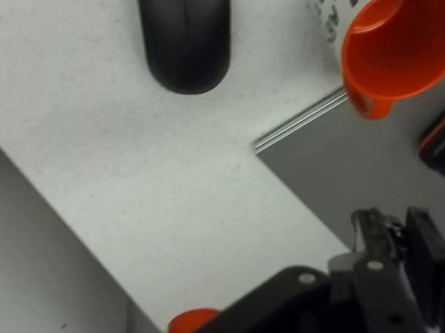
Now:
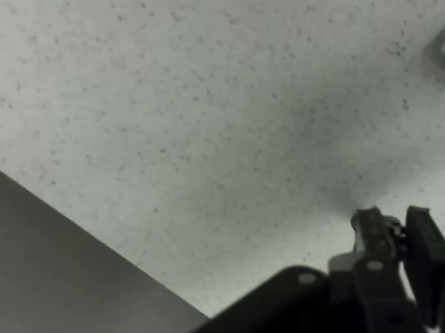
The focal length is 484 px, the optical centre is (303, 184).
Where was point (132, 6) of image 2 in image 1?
[110, 102]
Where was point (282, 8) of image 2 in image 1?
[182, 114]
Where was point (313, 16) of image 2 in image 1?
[196, 120]
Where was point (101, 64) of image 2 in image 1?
[87, 122]
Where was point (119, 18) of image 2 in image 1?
[103, 105]
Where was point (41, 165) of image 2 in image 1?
[36, 163]
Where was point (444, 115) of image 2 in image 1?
[258, 174]
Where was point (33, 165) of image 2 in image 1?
[32, 162]
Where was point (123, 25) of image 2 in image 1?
[103, 108]
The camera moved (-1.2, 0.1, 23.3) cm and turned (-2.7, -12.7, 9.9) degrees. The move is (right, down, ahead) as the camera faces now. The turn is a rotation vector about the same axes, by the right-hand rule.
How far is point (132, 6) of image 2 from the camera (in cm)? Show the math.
In image 1: (110, 102)
Lens distortion: small
Without the rotation = (110, 102) rotated by (2.7, 12.7, -9.9) degrees = (212, 108)
Parallax in y = 108 - 6 = 102 px
Pixels from centre = 108 - 184 = -76 px
Depth = (focal length * move down - pixels from centre * move ahead) / parallax = (484 * 0.1 - (-76) * 23.3) / 102 = (48.4 - (-1770.8)) / 102 = 1819.2 / 102 = 17.8 cm
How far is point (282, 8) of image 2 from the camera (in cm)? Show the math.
In image 1: (182, 114)
Lens distortion: small
Without the rotation = (182, 114) rotated by (2.7, 12.7, -9.9) degrees = (279, 105)
Parallax in y = 105 - 8 = 97 px
Pixels from centre = 105 - 184 = -79 px
Depth = (focal length * move down - pixels from centre * move ahead) / parallax = (484 * 0.1 - (-79) * 23.3) / 97 = (48.4 - (-1840.7)) / 97 = 1889.1 / 97 = 19.5 cm
